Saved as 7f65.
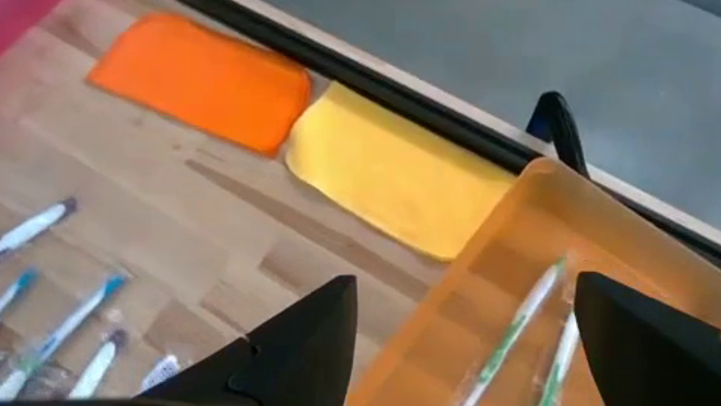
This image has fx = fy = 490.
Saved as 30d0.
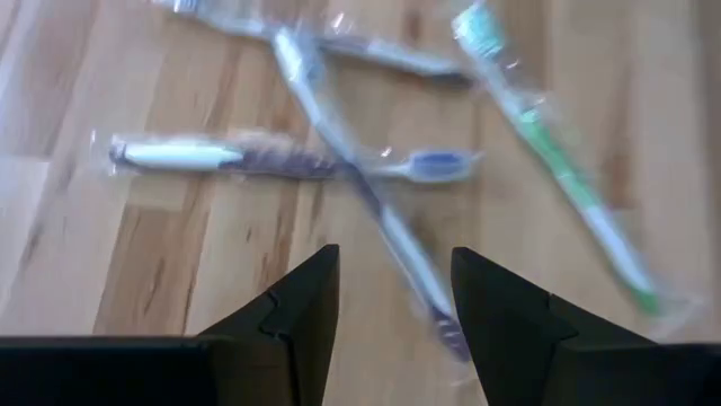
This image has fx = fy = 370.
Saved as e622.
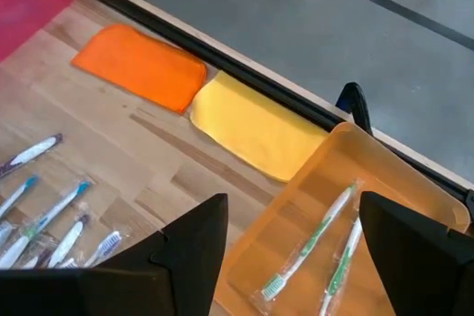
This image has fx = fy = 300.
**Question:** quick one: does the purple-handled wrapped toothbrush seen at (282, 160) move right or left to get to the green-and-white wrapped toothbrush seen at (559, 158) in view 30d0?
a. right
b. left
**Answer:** a.

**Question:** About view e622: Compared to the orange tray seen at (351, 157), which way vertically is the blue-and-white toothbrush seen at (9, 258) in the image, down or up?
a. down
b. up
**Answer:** a.

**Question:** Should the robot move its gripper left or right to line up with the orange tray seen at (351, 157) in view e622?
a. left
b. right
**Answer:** b.

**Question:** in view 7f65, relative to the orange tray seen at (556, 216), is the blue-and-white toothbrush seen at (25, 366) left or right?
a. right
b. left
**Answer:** b.

